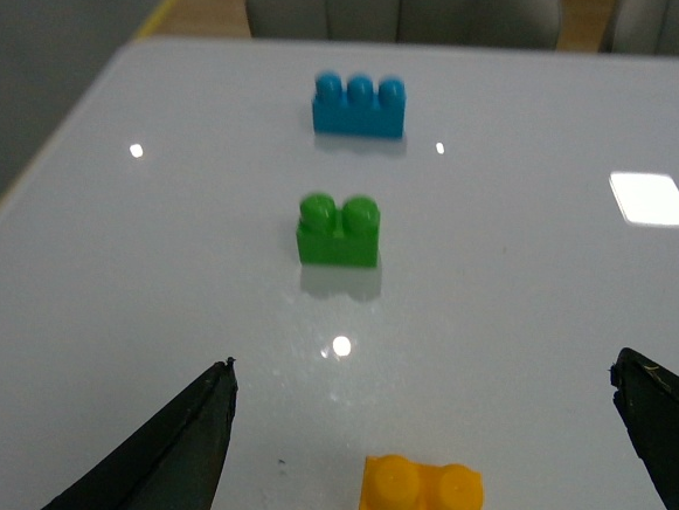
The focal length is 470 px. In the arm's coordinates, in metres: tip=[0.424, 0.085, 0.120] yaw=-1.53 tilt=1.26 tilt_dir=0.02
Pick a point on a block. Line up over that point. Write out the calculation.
Block: pixel (353, 111)
Going straight down, the gripper lands: below the image
Gap right in the image: about -0.014 m
Gap up in the image: about 0.381 m
Image right, in the arm's axes = (cos(yaw), sin(yaw)) = (cos(-1.53), sin(-1.53)) = (0.041, -0.999)
Image up, in the arm's axes = (-sin(yaw), cos(yaw)) = (0.999, 0.041)
Move = gap right * image right + gap up * image up = -0.014 * (0.041, -0.999) + 0.381 * (0.999, 0.041) = (0.380, 0.030) m
Goal = tip + move = (0.424, 0.085) + (0.380, 0.030) = (0.804, 0.115) m
Length of the move = sqrt(0.380^2 + 0.030^2) = 0.381 m
Lined up already (within 0.02 m)? 0.381 >= 0.02, so no
